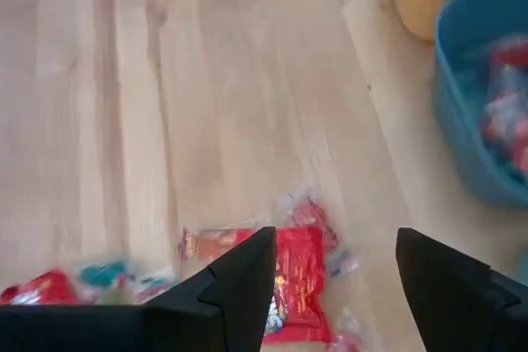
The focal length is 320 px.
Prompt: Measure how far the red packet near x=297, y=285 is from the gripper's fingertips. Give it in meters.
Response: Approximately 0.135 m.

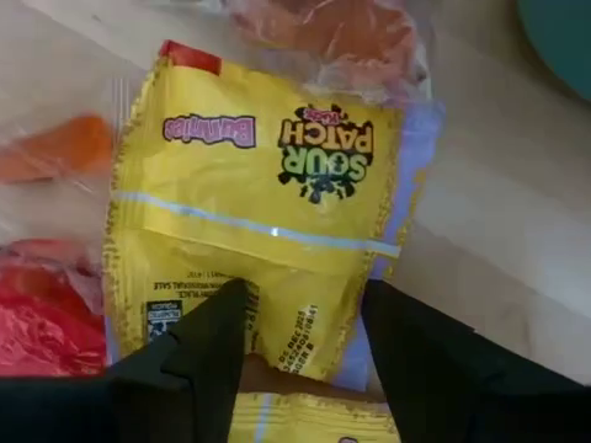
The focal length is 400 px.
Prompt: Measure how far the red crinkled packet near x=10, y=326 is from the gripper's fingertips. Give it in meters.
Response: Approximately 0.074 m.

